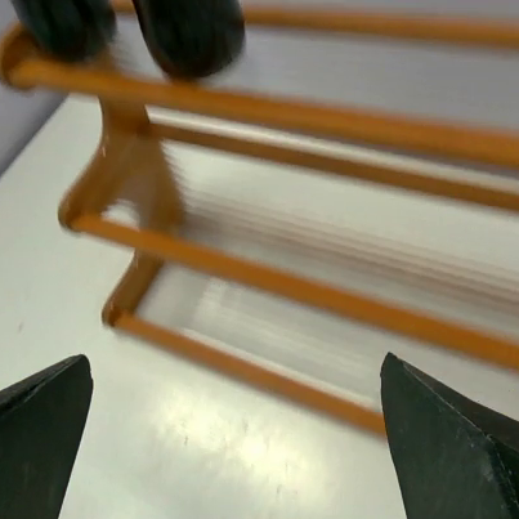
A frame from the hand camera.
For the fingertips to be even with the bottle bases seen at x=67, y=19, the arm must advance 0.290 m.
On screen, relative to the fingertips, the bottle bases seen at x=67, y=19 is higher.
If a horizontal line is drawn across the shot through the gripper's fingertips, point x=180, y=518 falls below it.
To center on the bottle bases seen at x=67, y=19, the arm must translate left.
